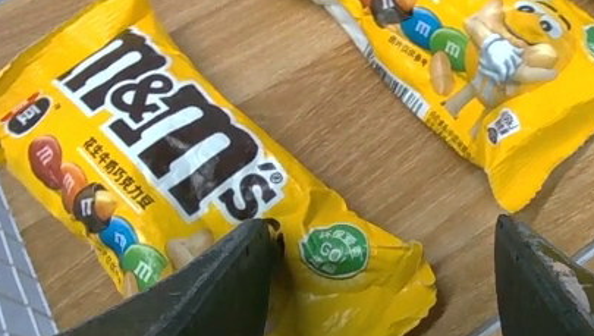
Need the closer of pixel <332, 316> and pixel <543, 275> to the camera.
pixel <543, 275>
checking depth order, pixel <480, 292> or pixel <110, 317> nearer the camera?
pixel <110, 317>
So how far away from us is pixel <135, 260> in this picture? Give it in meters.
0.15 meters
